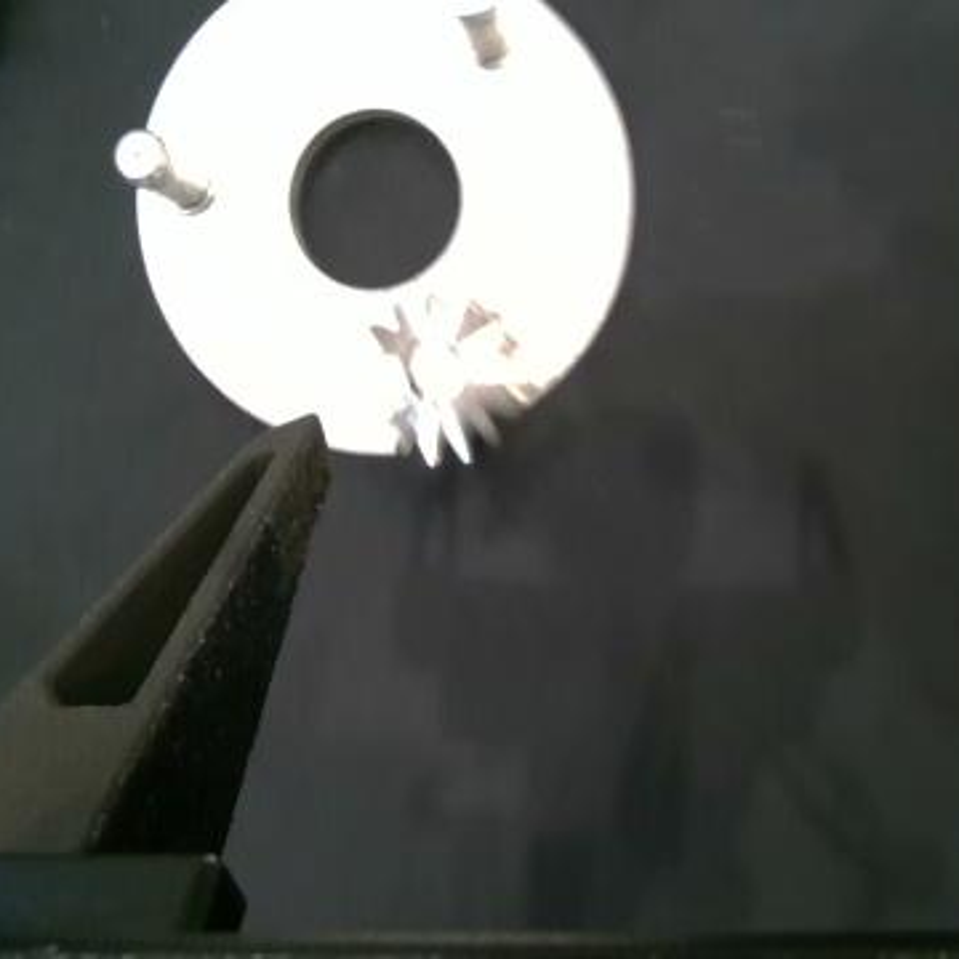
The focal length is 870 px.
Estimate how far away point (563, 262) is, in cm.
23.9
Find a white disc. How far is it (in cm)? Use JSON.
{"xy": [294, 67], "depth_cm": 24.0}
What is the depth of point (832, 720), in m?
0.250
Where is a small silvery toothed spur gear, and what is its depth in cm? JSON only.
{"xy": [472, 390], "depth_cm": 21.8}
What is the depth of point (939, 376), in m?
0.243
